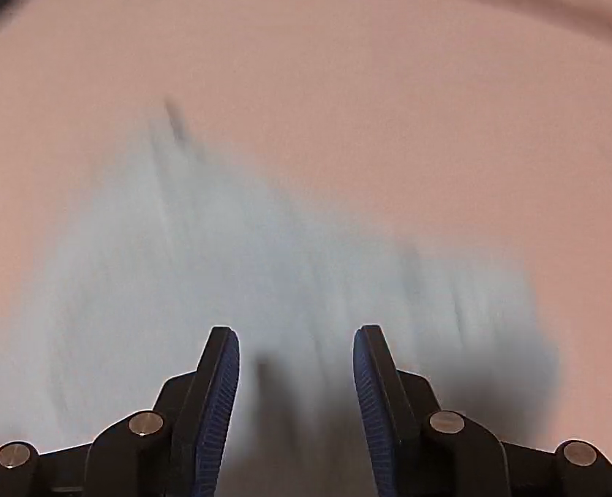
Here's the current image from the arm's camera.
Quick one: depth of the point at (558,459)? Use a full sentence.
The estimated depth of the point at (558,459) from the camera is 2.7 inches.
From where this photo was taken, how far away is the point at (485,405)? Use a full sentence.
In this image, the depth of the point at (485,405) is roughly 6.3 inches.
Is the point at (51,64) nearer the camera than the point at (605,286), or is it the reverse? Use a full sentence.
Between the point at (51,64) and the point at (605,286), the one more in the foreground is the point at (605,286).
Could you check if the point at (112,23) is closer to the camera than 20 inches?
yes
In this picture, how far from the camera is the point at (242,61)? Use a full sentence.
The estimated depth of the point at (242,61) from the camera is 10.9 inches.
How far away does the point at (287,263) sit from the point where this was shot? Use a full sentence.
From where the picture was taken, the point at (287,263) is about 7.9 inches away.
